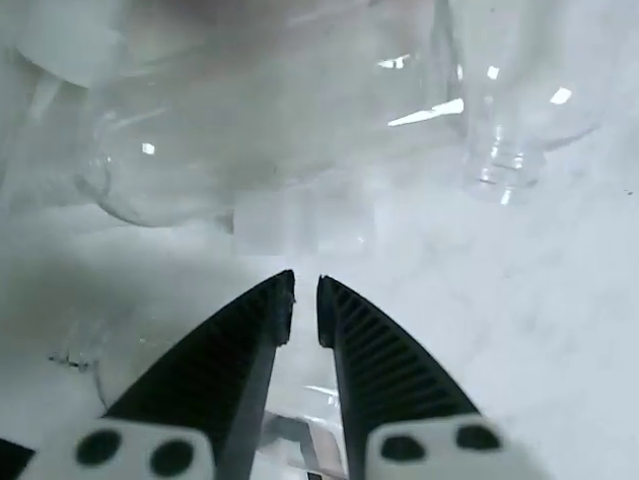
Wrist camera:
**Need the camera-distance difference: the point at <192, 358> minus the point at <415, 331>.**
About -0.070 metres

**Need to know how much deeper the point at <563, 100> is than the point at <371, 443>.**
About 0.060 metres

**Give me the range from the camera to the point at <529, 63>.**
About 0.135 metres

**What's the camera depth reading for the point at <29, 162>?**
About 0.151 metres

